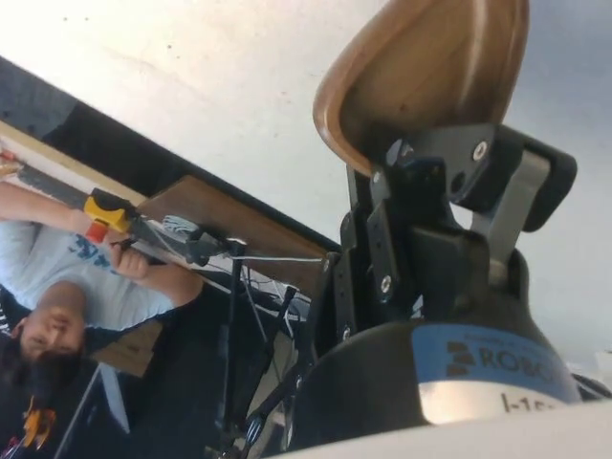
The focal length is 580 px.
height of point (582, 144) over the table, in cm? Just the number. 0.0
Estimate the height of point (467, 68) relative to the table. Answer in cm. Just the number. 6.9
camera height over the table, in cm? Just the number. 20.8
